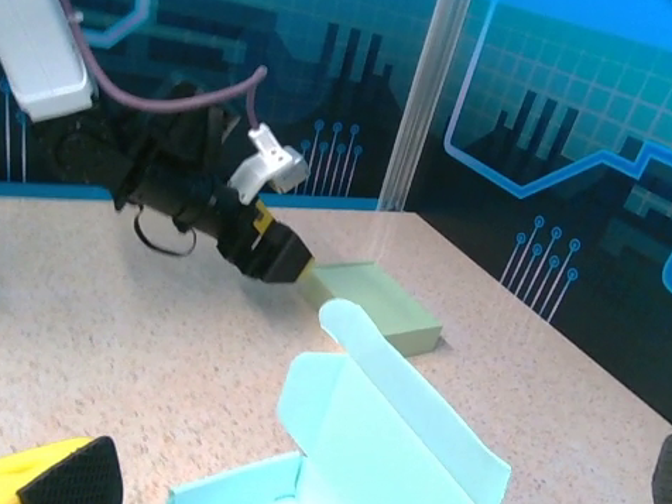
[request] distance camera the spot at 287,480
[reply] 424 mm
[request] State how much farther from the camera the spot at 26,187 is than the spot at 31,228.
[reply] 116 mm
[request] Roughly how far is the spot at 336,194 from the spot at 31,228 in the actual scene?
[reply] 539 mm
